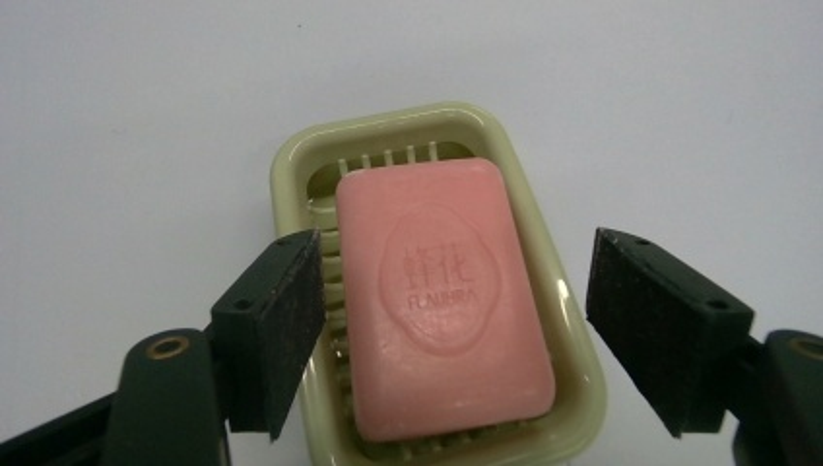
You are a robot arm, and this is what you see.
The pale green soap dish at (567, 292) lies at roughly 130 millimeters from the camera.
Measured across, the pink soap bar at (441, 292) comes to 52 millimeters.
Going straight from the pale green soap dish at (567, 292) to the pink soap bar at (441, 292) covers 43 millimeters.
